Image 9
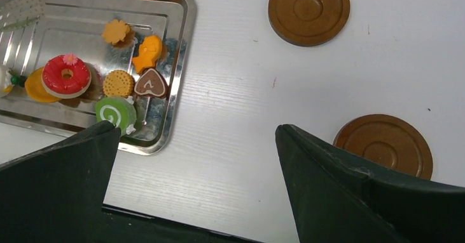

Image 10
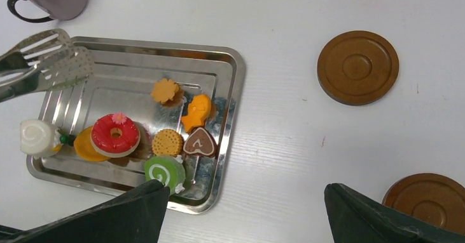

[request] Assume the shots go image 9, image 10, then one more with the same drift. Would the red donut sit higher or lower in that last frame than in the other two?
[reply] lower
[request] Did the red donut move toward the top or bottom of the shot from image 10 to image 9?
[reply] top
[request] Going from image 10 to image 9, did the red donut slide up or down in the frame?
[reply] up
